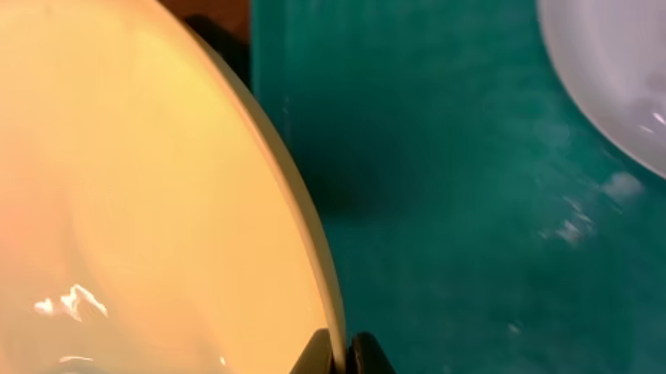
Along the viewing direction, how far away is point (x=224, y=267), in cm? ~11.6 cm
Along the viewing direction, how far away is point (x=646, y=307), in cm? ~18.0 cm
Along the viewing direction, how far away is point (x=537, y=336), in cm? ~20.0 cm
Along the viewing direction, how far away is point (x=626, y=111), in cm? ~17.5 cm
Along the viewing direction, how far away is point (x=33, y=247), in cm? ~14.7 cm
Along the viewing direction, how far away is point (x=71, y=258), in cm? ~14.1 cm
